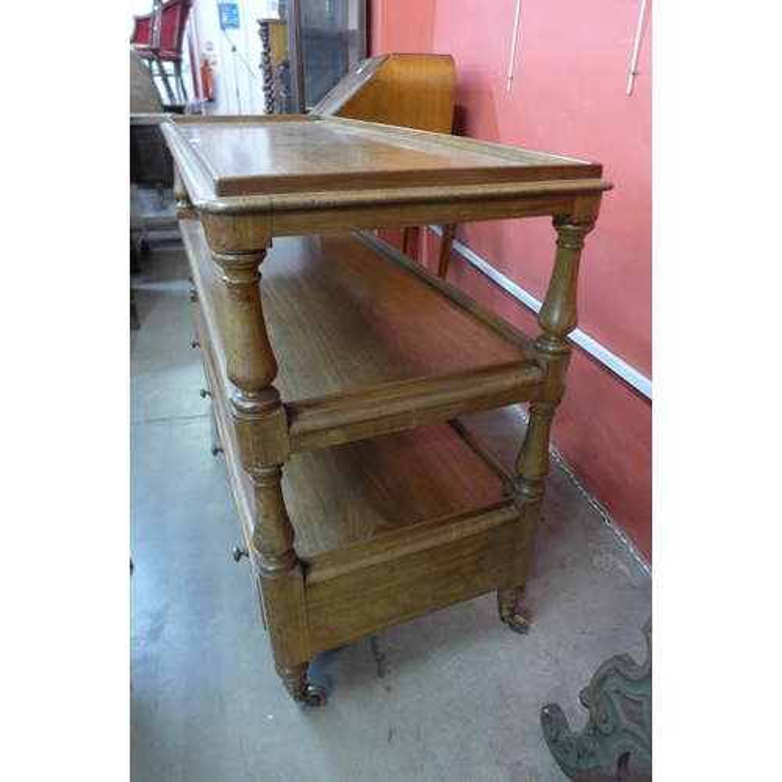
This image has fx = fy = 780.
<question>What's the camera's distance to the bottom shelf seen at (383, 487)? Report lengths in meters.</question>
<answer>1.63 m</answer>
<question>How long does the turned wooden leg seen at (266, 471) measure from end to end? Report lengths in meters.</question>
<answer>0.71 m</answer>
<question>please estimate depth for the turned wooden leg seen at (266, 471)
Report lengths in meters.</question>
<answer>1.26 m</answer>
<question>What's the depth to the middle shelf seen at (369, 340)? Report lengths in meters.</question>
<answer>1.67 m</answer>
<question>Which is nearest the camera out of the wooden buffet and the top tier shelf seen at (363, 177)?</question>
<answer>The top tier shelf</answer>
